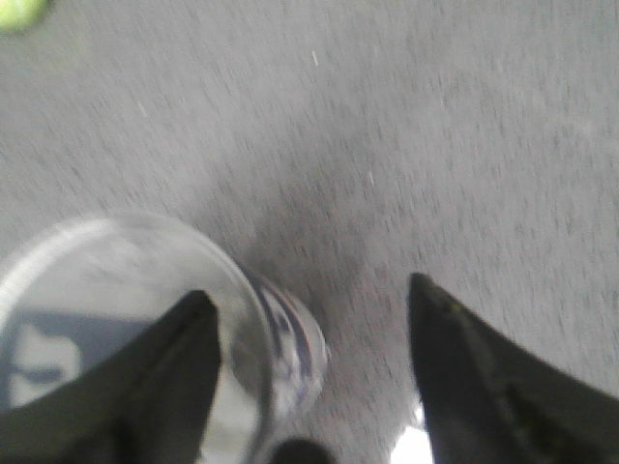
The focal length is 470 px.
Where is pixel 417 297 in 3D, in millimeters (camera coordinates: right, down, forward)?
(26, 21, 116)

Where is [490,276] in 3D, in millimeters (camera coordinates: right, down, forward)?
(114, 42, 301)

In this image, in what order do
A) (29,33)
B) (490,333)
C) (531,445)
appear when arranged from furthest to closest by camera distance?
(29,33) → (490,333) → (531,445)

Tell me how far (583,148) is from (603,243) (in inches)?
2.51

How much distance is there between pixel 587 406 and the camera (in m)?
0.068

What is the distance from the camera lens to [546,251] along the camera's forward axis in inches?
11.88

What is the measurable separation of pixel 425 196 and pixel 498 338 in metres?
0.236

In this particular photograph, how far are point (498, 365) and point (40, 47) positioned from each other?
0.417m

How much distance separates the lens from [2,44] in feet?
1.256

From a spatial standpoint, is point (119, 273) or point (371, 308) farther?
point (371, 308)

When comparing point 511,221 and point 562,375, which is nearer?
point 562,375

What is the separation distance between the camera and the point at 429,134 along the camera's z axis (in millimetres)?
329

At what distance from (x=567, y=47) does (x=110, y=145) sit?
334mm

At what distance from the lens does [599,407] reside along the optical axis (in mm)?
67

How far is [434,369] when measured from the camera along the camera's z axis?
0.105 m

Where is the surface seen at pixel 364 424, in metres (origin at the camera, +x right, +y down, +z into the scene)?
(0.032, 0.129, 0.287)

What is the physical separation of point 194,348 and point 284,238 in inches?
8.08

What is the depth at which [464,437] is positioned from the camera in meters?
0.087

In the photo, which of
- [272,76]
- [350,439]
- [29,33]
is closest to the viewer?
[350,439]

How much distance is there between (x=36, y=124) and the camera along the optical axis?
1.193ft

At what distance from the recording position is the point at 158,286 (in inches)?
5.44

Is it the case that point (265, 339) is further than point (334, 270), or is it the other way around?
point (334, 270)
